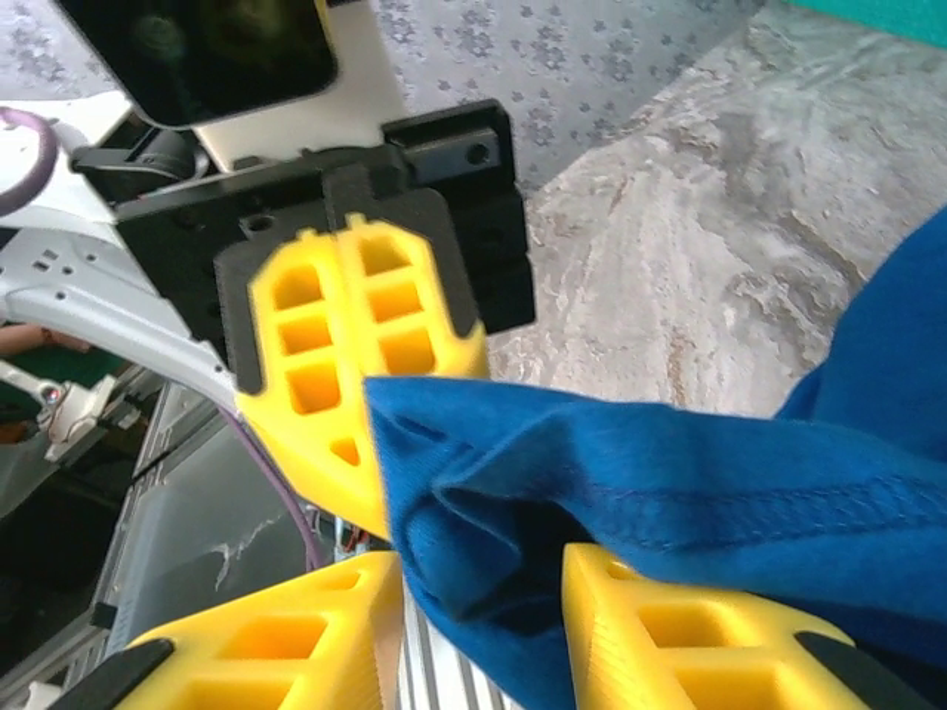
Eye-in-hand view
**What's the left-right separation from the fingertips to the stitched hem near (710, 503)?
(a) 2.9 cm right
(b) 2.9 cm left**
a

**Find how much the stitched hem near (710, 503) is above or below the end effector axis, per the wrist camera.
(a) 2.4 cm down
(b) 2.4 cm up**
b

**Say the depth of the stitched hem near (710, 503).
(a) 7.3 cm
(b) 10.3 cm
(c) 3.6 cm
(d) 5.1 cm**
a

